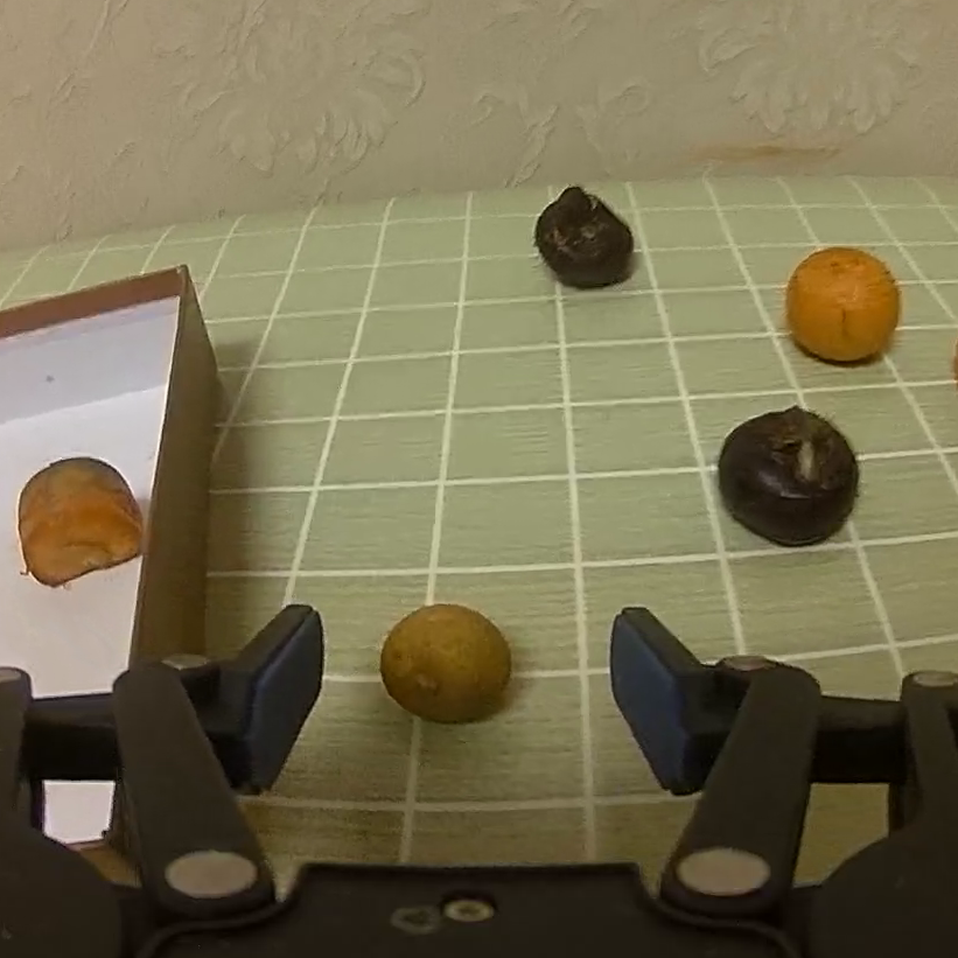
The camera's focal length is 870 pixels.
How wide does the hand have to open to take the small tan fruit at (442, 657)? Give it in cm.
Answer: 2.7 cm.
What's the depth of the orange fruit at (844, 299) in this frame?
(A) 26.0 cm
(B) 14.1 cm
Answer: (A) 26.0 cm
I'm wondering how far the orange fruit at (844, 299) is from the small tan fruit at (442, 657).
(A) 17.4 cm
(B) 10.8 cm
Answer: (A) 17.4 cm
